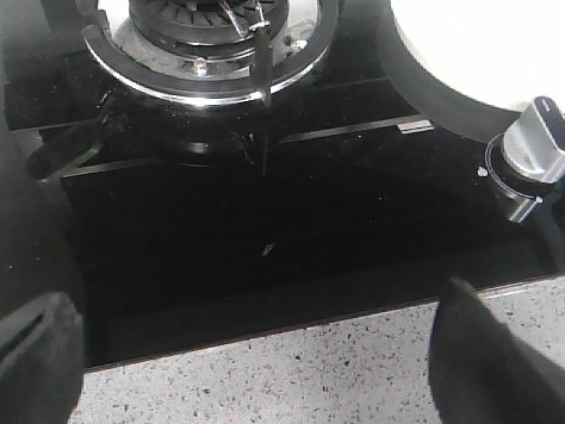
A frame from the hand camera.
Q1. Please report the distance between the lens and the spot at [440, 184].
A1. approximately 350 mm

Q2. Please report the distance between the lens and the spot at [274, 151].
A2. approximately 357 mm

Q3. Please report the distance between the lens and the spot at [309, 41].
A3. approximately 395 mm

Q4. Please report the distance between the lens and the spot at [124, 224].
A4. approximately 324 mm

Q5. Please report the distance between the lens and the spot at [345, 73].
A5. approximately 396 mm

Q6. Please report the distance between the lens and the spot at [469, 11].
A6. approximately 431 mm

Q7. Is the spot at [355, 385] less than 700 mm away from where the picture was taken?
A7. yes

